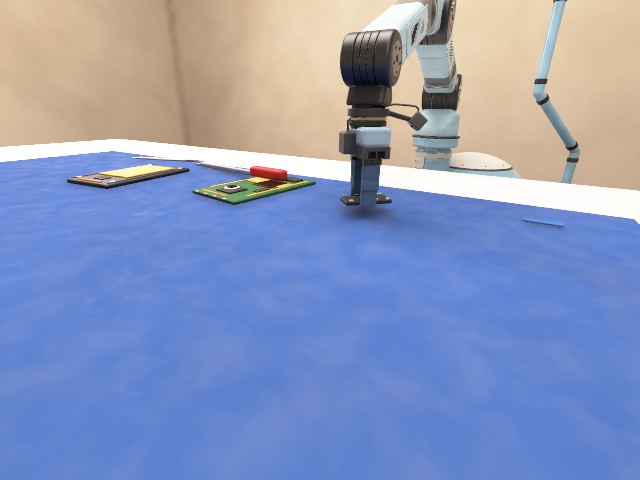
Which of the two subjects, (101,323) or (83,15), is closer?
(101,323)

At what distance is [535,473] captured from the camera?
178mm

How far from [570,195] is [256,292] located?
2.722 ft

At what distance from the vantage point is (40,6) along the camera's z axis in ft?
7.154

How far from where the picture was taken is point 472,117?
1998mm

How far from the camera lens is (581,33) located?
5.387 feet

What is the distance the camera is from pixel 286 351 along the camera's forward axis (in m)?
0.264

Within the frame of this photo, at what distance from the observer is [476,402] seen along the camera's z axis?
0.220m

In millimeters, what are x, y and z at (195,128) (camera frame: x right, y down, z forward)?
(-1231, -1102, 3229)

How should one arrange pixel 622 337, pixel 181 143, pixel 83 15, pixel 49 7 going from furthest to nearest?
pixel 181 143 → pixel 83 15 → pixel 49 7 → pixel 622 337

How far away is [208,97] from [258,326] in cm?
321.1

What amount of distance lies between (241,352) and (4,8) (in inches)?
119.06

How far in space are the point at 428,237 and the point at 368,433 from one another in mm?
354

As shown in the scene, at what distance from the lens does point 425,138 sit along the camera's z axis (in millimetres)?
1279

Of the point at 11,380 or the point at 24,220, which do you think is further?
the point at 24,220

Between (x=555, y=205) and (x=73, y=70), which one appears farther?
(x=73, y=70)

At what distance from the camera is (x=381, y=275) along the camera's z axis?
1.265ft

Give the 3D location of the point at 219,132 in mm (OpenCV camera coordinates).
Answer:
(-949, -1015, 3085)

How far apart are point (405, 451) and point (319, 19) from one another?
267.0 centimetres

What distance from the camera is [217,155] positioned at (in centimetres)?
135.9

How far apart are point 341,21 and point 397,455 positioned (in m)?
2.581

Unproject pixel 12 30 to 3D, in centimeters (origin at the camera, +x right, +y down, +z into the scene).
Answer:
(-196.6, -134.0, 208.9)

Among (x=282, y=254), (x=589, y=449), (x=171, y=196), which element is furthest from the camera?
(x=171, y=196)
